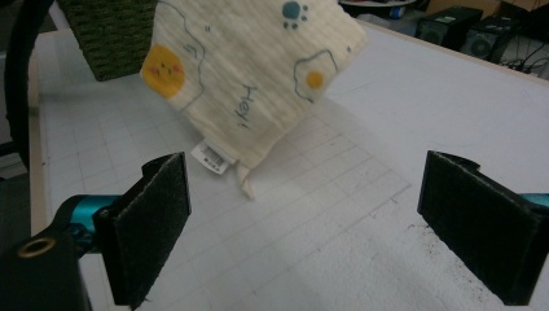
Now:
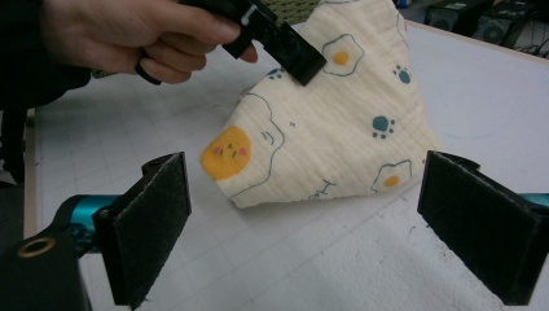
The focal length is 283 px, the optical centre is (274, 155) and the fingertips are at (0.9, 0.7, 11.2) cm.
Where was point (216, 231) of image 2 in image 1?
[220, 228]
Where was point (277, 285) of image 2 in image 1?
[278, 279]
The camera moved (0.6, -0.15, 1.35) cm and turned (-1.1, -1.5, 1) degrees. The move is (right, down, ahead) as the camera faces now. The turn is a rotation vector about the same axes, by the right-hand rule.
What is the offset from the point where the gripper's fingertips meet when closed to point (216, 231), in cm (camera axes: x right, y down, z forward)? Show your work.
Match in image 1: (220, 228)
Lens distortion: small
Corrected for the turn = (220, 228) rotated by (1.1, 1.5, -1) degrees = (229, 223)
Disparity in x = 229 - 216 = 13 px
Pixels from centre = 229 - 274 = -45 px
Depth = (focal length × move right - pixels from centre × move ahead) / disparity = (283 × 0.6 - (-45) × 1.35) / 13 = (169.8 - (-60.75)) / 13 = 230.55 / 13 = 17.7 cm
Right of the camera = (x - centre x) × depth / focal length = (216 - 274) × 17.7 / 283 = -3.6 cm
Down from the camera = (y - centre y) × depth / focal length = (231 - 155) × 17.7 / 283 = 4.8 cm
From the fingertips = (right, down, depth) - fingertips = (-3.6, 4.8, 17.7) - (0.9, 0.7, 11.2) = (-4.5, 4.1, 6.5) cm
Would the fingertips close on that exact spot? no
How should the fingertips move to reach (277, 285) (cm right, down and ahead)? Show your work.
Match in image 1: (278, 279)
Lens distortion: small, but there's too little parallax to triangulate reliably
Depth ≈ 15.3 cm
Right of the camera = (x - centre x) × depth / focal length = (277 - 274) × 15.3 / 283 = 0.2 cm
Down from the camera = (y - centre y) × depth / focal length = (285 - 155) × 15.3 / 283 = 7.0 cm
From the fingertips = (right, down, depth) - fingertips = (0.2, 7.0, 15.3) - (0.9, 0.7, 11.2) = (-0.7, 6.3, 4.1) cm
Would the fingertips close on that exact spot? no
